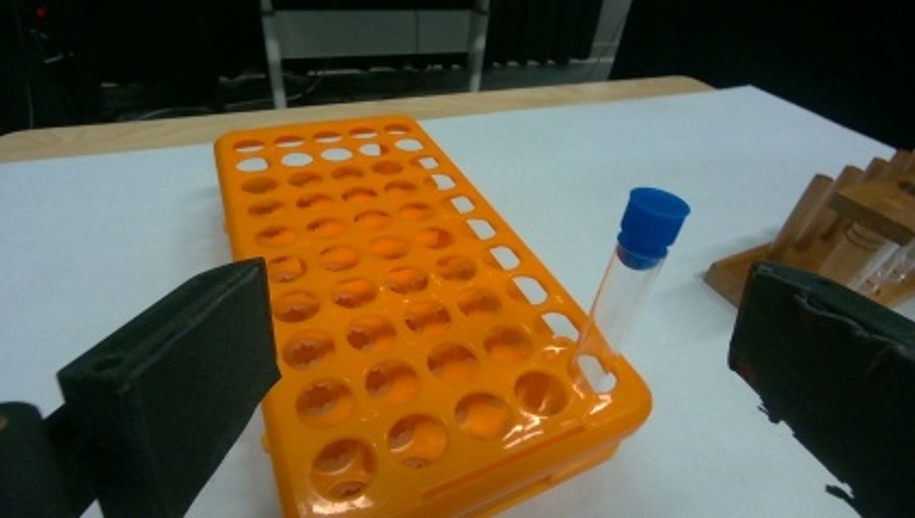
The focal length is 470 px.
Which vertical edge of the frame is the closest one to the blue cap at (657, 212), left or right? Format: JSON
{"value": "right"}
Does the blue cap at (657, 212) appear somewhere other than right of the photo's centre? Format: JSON
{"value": "no"}
